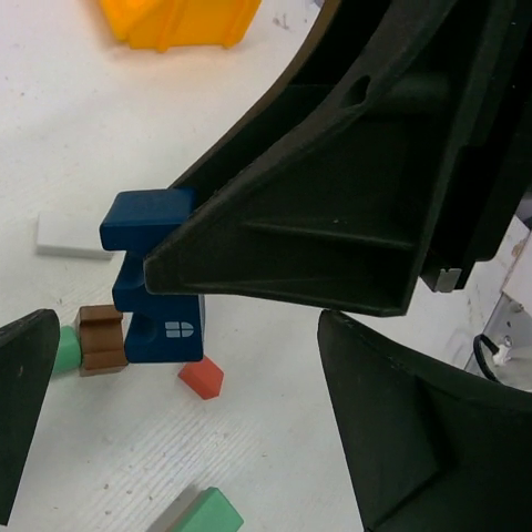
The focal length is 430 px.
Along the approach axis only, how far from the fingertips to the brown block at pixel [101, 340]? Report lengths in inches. 3.3in
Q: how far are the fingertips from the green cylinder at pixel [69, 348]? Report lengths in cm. 16.4cm
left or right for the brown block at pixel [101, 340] Left
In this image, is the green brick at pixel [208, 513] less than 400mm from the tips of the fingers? Yes
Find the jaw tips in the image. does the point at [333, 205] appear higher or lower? Higher
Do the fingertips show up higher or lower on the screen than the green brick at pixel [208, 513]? Higher
